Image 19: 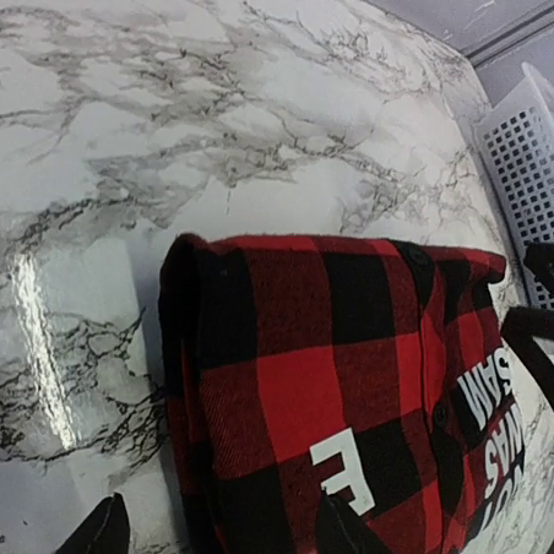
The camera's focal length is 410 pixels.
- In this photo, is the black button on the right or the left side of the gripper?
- Right
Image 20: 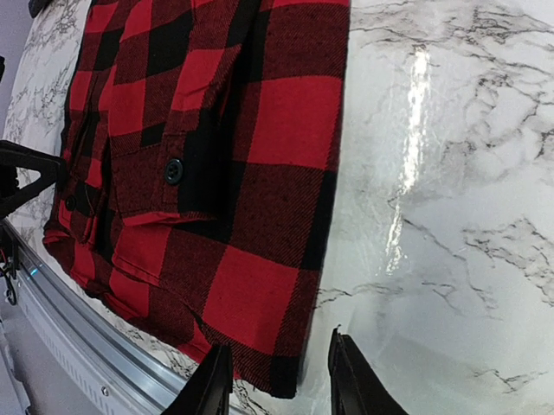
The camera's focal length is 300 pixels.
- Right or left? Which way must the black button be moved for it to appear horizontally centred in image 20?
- Right
